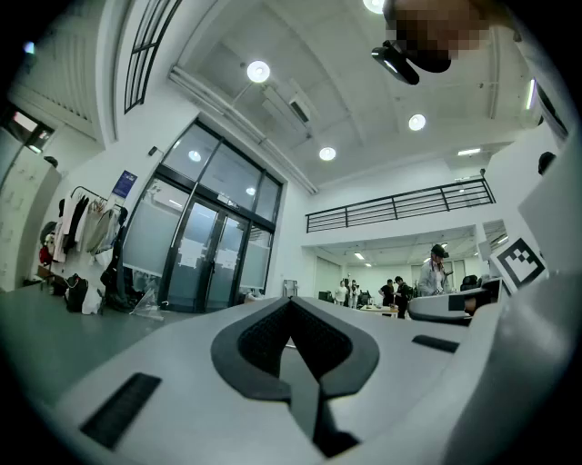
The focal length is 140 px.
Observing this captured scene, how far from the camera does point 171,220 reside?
7.504ft

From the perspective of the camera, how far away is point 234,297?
10.234 ft

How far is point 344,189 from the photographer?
16.511 ft

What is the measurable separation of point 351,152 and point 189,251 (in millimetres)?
6218

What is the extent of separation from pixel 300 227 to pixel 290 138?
339.9 centimetres

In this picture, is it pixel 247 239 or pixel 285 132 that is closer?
pixel 247 239

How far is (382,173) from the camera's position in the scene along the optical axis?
4233mm

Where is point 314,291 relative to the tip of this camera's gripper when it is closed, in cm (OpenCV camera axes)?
(100.7, 248.1, 536.2)

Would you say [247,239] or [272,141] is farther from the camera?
[272,141]

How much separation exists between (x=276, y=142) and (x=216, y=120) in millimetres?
2220

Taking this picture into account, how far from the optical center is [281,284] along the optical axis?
4.062m

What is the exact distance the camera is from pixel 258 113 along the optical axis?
12.330 feet

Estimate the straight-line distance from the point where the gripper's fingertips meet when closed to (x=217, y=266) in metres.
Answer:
3.389

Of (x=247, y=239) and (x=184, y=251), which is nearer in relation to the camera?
(x=184, y=251)

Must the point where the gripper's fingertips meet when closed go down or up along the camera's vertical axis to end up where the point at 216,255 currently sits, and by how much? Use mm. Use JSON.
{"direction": "down", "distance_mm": 523}

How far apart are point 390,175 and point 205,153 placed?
5817mm

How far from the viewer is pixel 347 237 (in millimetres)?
4177

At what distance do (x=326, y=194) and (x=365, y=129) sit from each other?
289.3 centimetres

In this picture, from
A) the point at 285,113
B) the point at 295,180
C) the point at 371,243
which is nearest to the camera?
the point at 285,113

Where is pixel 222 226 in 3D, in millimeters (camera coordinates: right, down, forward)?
(-1634, -105, 3140)

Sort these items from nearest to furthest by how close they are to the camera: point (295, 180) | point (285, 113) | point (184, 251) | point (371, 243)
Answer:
point (184, 251)
point (285, 113)
point (371, 243)
point (295, 180)

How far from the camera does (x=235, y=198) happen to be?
3.632 meters

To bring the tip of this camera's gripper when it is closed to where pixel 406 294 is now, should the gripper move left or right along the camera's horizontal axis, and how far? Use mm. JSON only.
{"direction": "right", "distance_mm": 3404}

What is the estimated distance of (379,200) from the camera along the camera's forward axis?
3839 mm

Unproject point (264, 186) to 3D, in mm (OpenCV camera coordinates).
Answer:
(-880, -1516, 4538)

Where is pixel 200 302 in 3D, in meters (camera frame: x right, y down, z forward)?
(-1.950, 1.576, 2.503)

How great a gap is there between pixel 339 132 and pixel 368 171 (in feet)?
5.839
